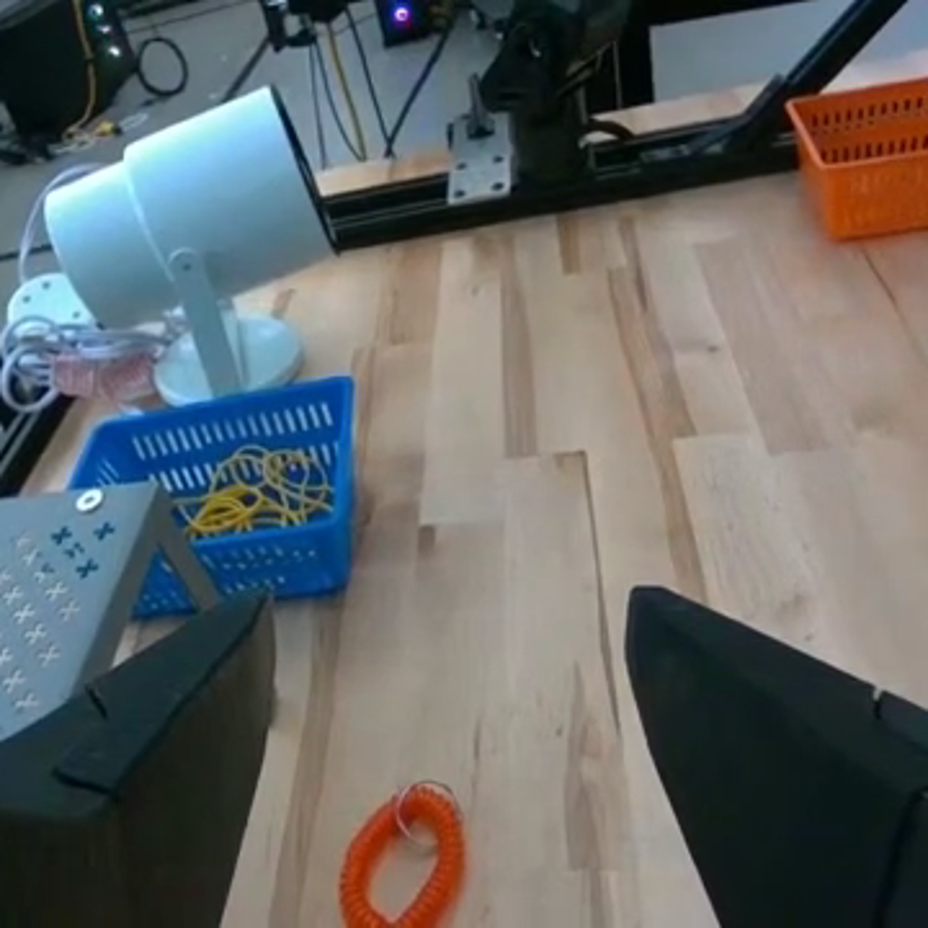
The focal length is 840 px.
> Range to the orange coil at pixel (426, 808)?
About 31.2 centimetres
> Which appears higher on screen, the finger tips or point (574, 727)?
The finger tips
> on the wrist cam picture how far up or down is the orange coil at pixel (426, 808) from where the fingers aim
Down: 17.0 centimetres
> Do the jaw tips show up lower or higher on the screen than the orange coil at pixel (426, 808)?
Higher
